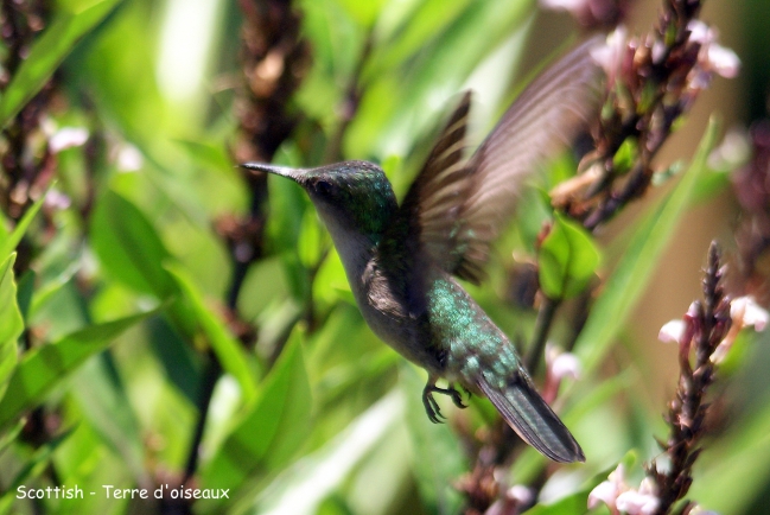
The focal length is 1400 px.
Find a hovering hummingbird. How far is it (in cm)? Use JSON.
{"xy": [452, 246], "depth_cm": 26.2}
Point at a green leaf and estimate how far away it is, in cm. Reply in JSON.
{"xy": [638, 262], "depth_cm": 28.3}
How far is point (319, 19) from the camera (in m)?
0.323
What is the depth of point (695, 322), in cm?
24.0
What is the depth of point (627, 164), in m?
0.265
